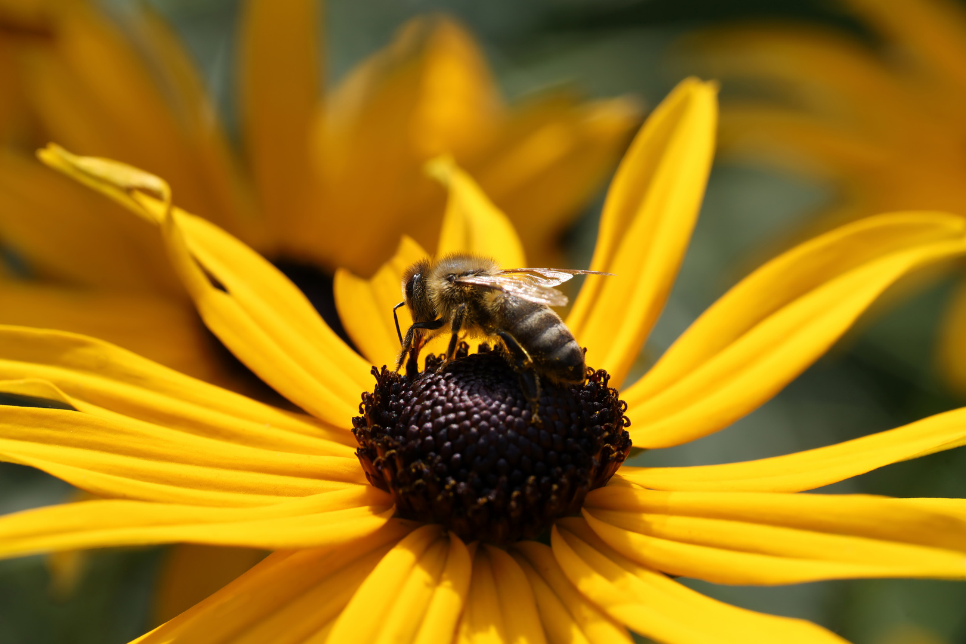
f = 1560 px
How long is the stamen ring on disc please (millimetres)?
Looks like 18 mm.
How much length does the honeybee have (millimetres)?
Best guess, 13 mm.
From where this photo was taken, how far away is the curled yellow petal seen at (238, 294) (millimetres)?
The curled yellow petal seen at (238, 294) sits about 110 mm away.
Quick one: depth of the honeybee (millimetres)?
The camera is 109 mm from the honeybee.
